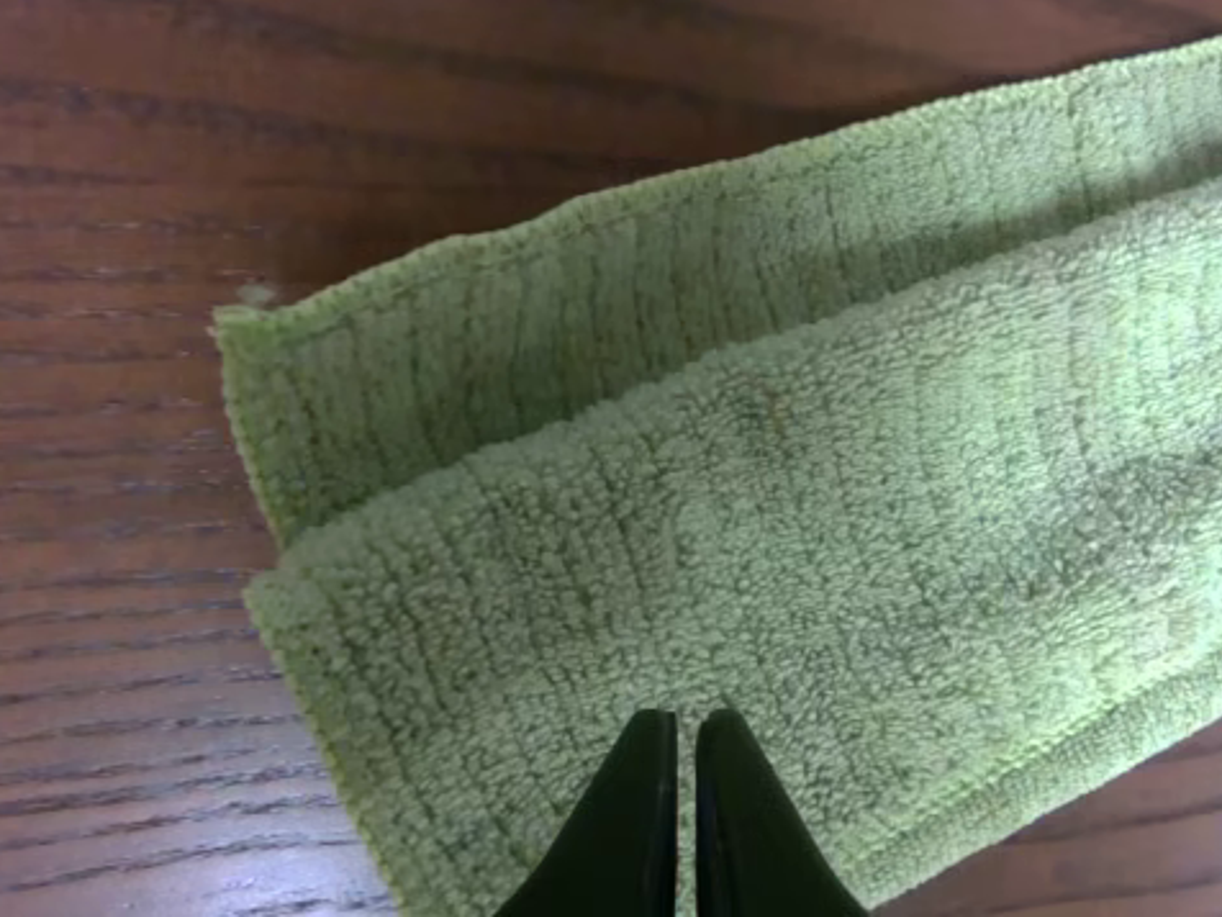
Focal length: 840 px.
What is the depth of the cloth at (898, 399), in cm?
14.5
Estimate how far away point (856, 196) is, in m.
0.141
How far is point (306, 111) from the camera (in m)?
0.124
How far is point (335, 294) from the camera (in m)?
0.119
